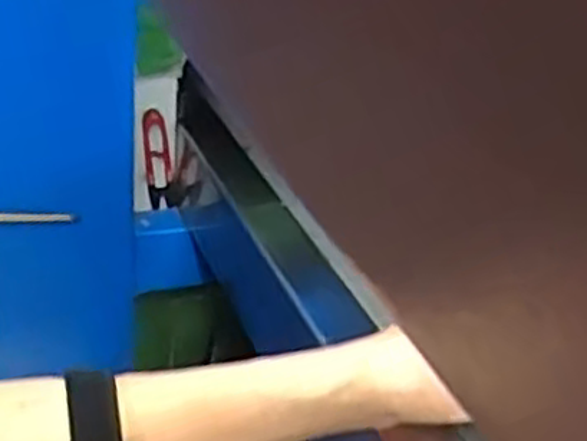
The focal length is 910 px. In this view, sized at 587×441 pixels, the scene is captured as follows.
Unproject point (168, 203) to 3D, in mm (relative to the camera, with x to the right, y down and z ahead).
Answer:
(-108, -15, 794)

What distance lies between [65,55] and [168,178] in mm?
129

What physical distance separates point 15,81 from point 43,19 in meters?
0.062

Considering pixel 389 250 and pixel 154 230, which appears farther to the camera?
pixel 389 250

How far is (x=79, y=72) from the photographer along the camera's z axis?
2.376ft

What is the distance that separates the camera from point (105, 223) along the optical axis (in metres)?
0.736

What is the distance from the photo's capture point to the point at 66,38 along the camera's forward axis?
724 mm

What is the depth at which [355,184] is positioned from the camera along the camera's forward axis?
83.5 cm

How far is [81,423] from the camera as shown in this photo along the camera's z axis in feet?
1.265

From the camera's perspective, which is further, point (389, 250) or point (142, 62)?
point (389, 250)

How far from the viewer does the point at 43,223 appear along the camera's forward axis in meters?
0.713

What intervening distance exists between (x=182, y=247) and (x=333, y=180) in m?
0.151

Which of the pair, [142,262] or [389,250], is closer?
[142,262]

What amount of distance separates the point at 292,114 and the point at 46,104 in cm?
20.0

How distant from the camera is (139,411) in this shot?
39.8 centimetres

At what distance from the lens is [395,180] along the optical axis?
2.757 ft

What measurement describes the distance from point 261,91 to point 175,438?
418mm

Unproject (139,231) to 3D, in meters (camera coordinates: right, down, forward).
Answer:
(-0.127, 0.010, 0.760)

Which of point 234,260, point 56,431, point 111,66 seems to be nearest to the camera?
point 56,431

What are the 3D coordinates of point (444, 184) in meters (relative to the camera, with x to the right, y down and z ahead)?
(0.138, -0.033, 0.834)

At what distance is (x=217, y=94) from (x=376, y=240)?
8.30 inches

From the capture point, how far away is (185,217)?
80.4 centimetres

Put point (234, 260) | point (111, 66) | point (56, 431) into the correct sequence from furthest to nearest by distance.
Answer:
point (234, 260)
point (111, 66)
point (56, 431)
